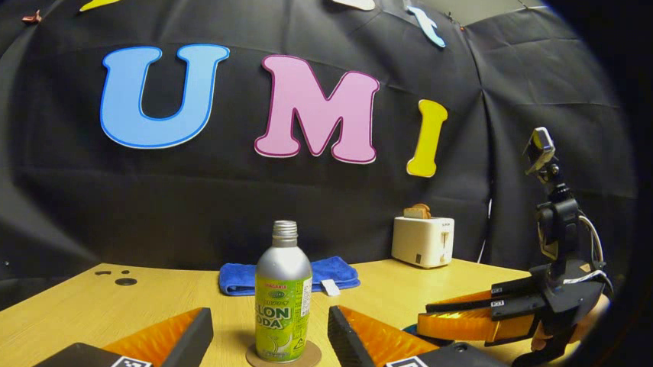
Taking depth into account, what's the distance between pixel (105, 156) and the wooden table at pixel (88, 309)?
40 cm
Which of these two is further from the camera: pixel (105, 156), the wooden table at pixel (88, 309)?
pixel (105, 156)
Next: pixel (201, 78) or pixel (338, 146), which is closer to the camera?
pixel (201, 78)
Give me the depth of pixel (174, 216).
49 cm
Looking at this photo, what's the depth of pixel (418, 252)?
71 cm
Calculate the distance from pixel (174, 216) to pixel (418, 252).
70 cm
